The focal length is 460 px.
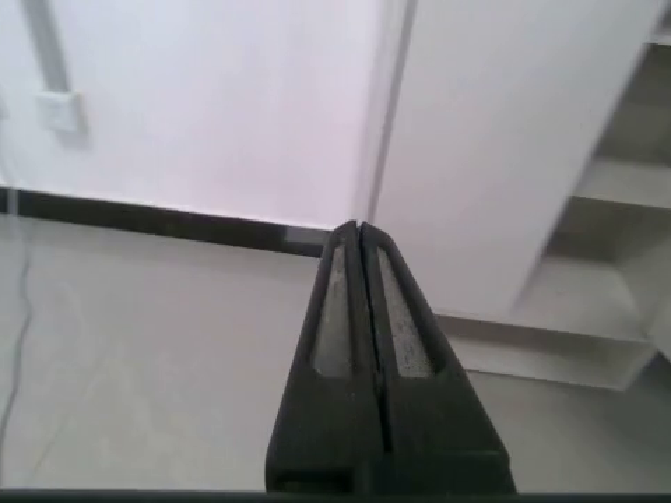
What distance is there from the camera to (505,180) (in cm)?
53.4

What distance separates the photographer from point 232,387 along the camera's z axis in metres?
0.68

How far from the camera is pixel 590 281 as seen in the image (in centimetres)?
76.7

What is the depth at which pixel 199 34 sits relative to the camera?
67.9 centimetres

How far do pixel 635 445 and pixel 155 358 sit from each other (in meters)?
0.77

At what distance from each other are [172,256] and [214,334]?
0.20m

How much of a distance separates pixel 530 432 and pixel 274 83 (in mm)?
680

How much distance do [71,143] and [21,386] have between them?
0.42 metres

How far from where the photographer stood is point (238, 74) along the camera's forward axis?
71.2 cm

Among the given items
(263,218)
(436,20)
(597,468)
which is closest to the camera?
(436,20)

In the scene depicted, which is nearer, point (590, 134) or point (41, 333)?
point (590, 134)

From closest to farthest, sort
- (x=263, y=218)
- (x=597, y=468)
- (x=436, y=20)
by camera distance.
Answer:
(x=436, y=20), (x=597, y=468), (x=263, y=218)

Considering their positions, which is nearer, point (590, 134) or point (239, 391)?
point (590, 134)

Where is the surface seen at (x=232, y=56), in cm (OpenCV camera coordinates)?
(-16.1, -30.3, 69.7)

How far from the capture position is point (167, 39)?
0.69 meters

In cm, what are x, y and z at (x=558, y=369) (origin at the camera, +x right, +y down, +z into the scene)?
(38.3, 20.4, 78.7)

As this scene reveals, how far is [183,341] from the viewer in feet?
2.39

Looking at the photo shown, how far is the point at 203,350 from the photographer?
2.369 feet

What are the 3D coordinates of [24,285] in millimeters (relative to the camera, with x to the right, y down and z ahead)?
(-547, 60, 764)

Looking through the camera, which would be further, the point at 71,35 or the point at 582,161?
the point at 71,35

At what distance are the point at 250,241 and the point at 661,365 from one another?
0.80m

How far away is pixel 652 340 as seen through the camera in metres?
0.68

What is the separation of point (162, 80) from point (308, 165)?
0.896 feet
